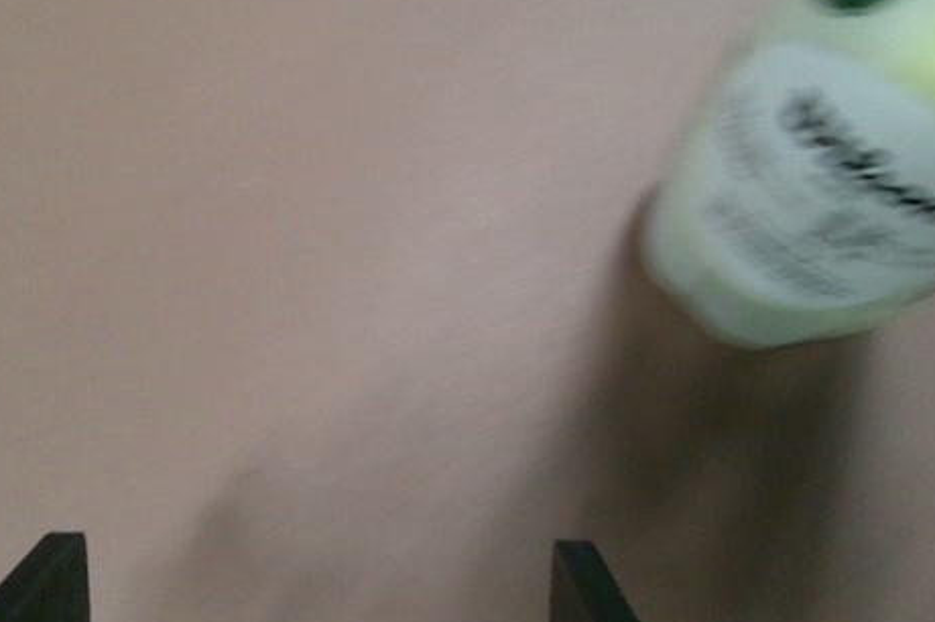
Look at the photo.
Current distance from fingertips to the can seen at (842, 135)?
The gap is 13.5 cm.
